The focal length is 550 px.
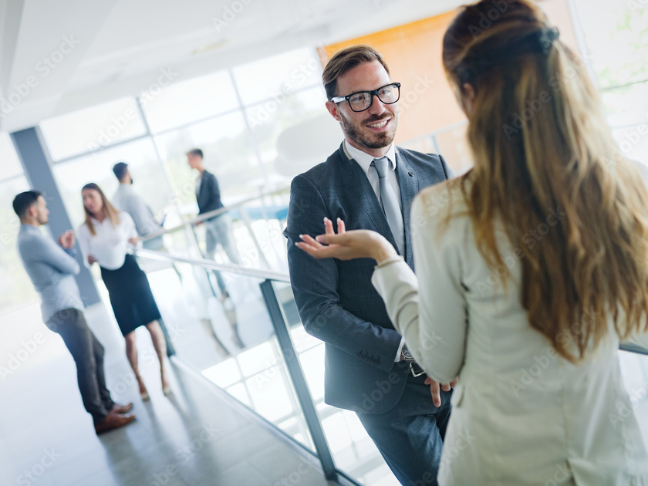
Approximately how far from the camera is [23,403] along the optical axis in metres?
4.84

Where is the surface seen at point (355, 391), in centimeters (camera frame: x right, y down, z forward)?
(8, 38, 139)

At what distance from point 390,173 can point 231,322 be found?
2.55m

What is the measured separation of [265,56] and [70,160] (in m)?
3.91

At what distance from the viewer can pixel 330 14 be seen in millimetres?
9039

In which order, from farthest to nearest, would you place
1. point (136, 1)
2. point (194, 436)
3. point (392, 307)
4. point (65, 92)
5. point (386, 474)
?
point (65, 92), point (136, 1), point (194, 436), point (386, 474), point (392, 307)

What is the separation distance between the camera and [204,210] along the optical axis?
653 centimetres

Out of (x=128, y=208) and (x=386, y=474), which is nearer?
(x=386, y=474)

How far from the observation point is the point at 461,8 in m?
0.81

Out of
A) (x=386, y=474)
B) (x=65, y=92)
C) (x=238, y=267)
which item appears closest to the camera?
(x=386, y=474)

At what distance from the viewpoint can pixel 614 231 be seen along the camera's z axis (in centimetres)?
74

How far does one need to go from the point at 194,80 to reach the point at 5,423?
7.59 meters

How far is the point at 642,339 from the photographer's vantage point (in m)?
0.91

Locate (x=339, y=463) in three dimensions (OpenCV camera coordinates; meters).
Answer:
(0.07, 0.97, 2.40)

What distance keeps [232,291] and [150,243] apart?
8.12ft

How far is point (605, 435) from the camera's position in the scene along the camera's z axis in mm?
834

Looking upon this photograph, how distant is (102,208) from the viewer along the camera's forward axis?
3.95 m

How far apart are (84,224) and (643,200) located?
392 cm

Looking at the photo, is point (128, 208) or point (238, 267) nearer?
point (238, 267)

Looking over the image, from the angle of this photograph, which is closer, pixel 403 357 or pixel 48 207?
pixel 403 357

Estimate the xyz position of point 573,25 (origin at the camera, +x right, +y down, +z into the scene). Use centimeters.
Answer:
(500, -436, 1083)

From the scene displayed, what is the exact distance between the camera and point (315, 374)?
7.75 feet

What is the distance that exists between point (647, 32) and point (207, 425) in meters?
10.6
